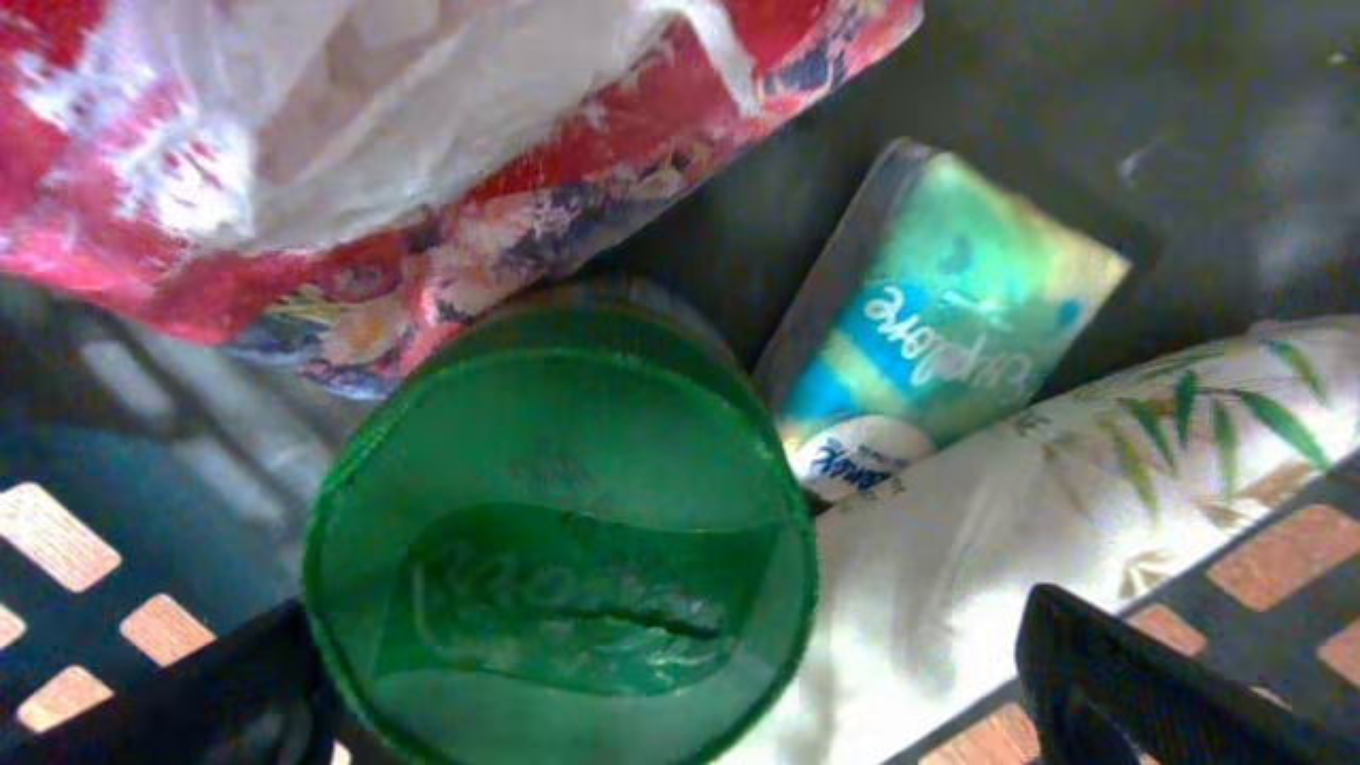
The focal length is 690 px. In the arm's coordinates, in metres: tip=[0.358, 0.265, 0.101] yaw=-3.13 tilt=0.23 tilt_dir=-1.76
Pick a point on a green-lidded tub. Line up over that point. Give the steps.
Green-lidded tub: pixel (566, 540)
Going straight down, the gripper lands at: (675, 627)
Error right in the image ≈ -0.014 m
Error up in the image ≈ 0.015 m
Image right, in the arm's axes = (cos(yaw), sin(yaw)) = (cos(-3.13), sin(-3.13)) = (-1.000, -0.012)
Image up, in the arm's axes = (-sin(yaw), cos(yaw)) = (0.012, -1.000)
Move = error right × image right + error up × image up = -0.014 × (-1.000, -0.012) + 0.015 × (0.012, -1.000) = (0.014, -0.015) m
Target = tip + move = (0.358, 0.265) + (0.014, -0.015) = (0.372, 0.250) m
Length of the move = √(0.014² + (-0.015)²) = 0.021 m
Lined up to begin with (within 0.02 m)? 0.021 ≥ 0.02, so no
